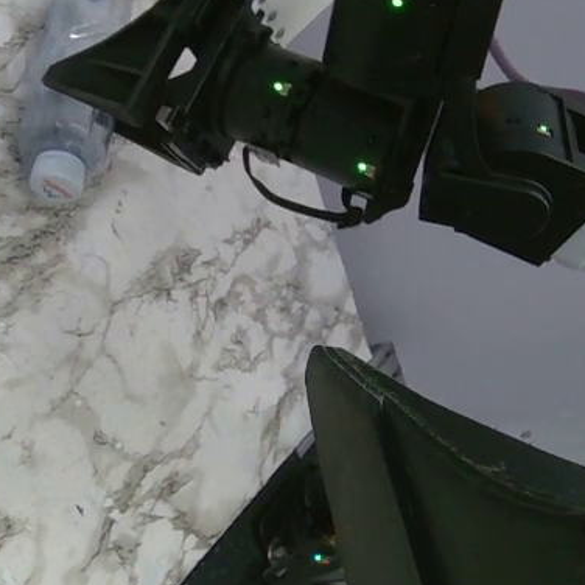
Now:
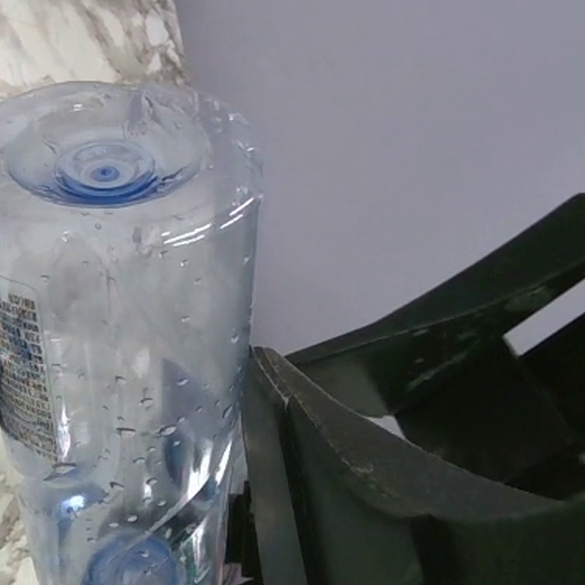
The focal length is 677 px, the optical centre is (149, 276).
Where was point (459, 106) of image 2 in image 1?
[573, 37]
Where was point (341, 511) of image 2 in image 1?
on the gripper
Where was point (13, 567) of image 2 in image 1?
[137, 531]
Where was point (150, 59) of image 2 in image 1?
hidden
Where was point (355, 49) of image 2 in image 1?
out of view
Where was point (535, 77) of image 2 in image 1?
out of view
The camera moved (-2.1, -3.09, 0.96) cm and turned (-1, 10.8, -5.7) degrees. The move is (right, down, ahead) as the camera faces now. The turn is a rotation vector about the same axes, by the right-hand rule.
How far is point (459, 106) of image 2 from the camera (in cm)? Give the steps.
Same point in image 1: (573, 37)
Lens distortion: too large to triangulate
Depth ≈ 73.1 cm
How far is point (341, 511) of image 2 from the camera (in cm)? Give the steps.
Same point in image 1: it moves with the camera, so can't triangulate
Depth ≈ 7.7 cm
